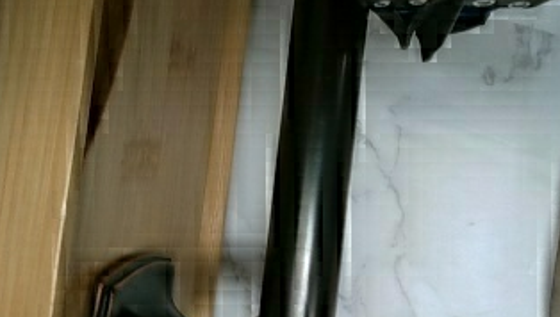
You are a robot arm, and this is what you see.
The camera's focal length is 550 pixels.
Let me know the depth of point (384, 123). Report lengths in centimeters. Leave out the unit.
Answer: 22.9
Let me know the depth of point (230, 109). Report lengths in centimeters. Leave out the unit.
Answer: 22.7
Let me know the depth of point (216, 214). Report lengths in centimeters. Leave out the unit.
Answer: 22.7
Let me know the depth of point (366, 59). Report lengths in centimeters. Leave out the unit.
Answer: 23.2
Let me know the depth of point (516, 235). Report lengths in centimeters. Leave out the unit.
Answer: 21.8
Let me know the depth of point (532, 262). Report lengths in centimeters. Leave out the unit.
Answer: 21.7
